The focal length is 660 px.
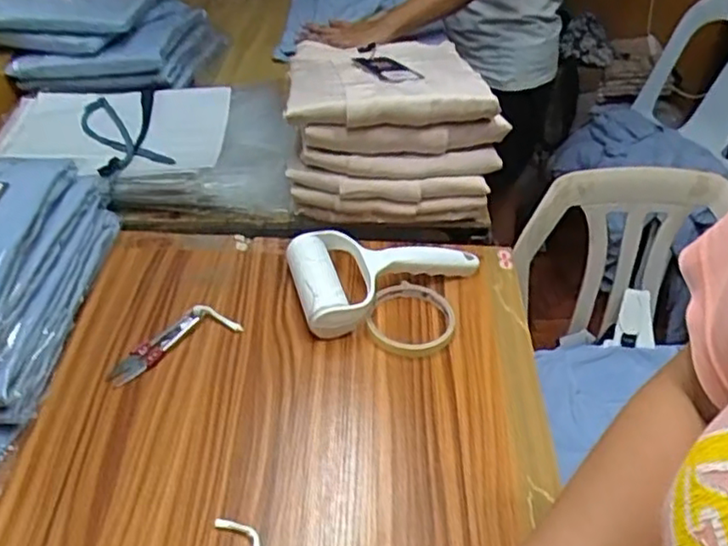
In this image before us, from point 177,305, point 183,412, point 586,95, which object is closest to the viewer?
point 183,412

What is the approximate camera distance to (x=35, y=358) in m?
0.55

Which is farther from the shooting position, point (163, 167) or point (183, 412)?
point (163, 167)

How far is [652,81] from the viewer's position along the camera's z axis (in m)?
1.93

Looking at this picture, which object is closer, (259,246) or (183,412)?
(183,412)

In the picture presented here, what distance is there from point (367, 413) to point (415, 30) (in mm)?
772

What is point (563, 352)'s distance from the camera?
1.15 meters

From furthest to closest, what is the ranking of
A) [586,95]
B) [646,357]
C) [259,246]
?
[586,95]
[646,357]
[259,246]

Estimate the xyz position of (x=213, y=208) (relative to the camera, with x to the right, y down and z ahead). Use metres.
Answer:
(-0.164, -0.070, 0.726)

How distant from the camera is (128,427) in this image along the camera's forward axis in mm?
551

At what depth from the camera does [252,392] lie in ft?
1.92

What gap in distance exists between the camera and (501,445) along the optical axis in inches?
21.29

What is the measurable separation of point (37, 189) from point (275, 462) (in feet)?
1.06

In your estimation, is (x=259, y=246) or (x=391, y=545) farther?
(x=259, y=246)

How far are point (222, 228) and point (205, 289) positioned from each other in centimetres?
9.7

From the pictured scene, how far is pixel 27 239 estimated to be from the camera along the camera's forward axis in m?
0.57

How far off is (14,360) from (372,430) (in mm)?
288

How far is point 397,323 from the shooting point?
25.66 inches

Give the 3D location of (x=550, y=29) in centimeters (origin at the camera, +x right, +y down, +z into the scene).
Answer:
(37.6, -49.3, 133.5)

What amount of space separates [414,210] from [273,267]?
162 mm

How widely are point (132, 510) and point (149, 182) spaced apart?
37.0 cm

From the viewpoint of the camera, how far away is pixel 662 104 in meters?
2.05

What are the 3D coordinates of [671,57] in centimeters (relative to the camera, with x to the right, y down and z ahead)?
(88.7, -62.2, 189.8)
